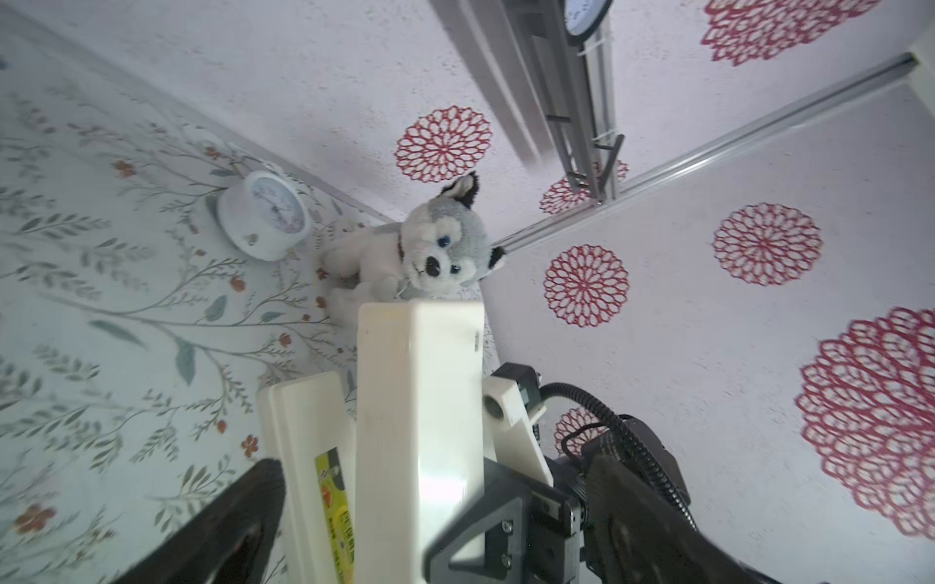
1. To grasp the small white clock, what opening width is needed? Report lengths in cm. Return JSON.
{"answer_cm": 9.5}
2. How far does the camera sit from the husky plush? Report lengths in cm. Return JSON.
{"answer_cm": 38.2}
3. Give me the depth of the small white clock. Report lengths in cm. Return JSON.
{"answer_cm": 34.9}
